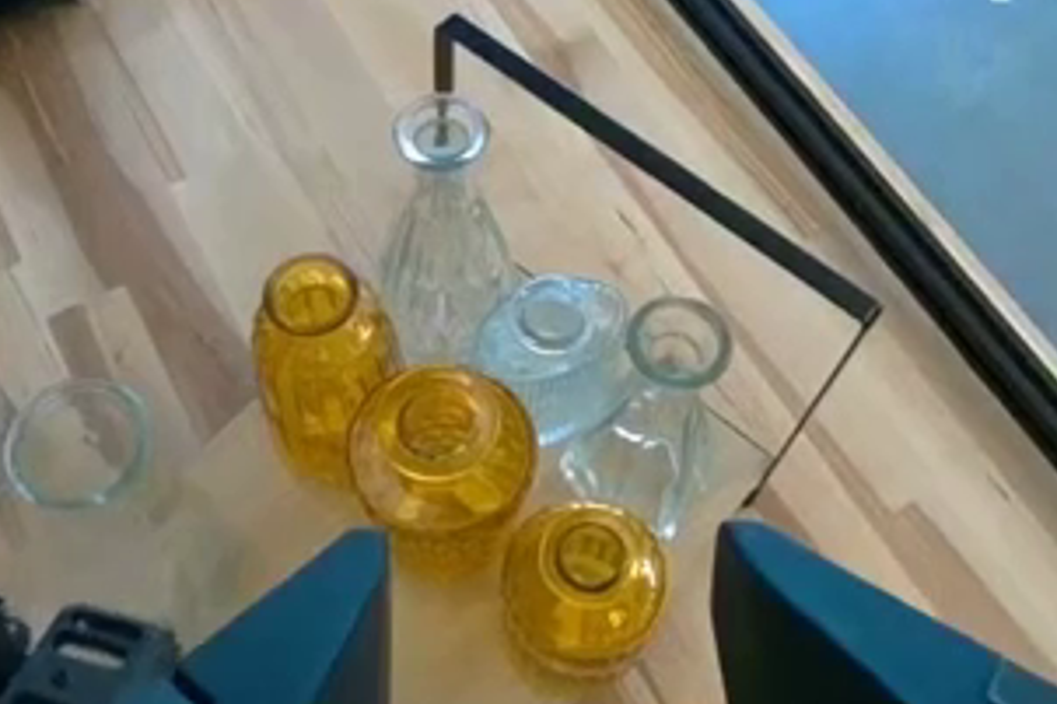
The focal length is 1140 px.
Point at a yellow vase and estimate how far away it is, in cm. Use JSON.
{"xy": [330, 359], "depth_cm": 43.2}
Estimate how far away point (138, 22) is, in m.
0.688
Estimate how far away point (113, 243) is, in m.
0.620
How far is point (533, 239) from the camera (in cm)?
61.7
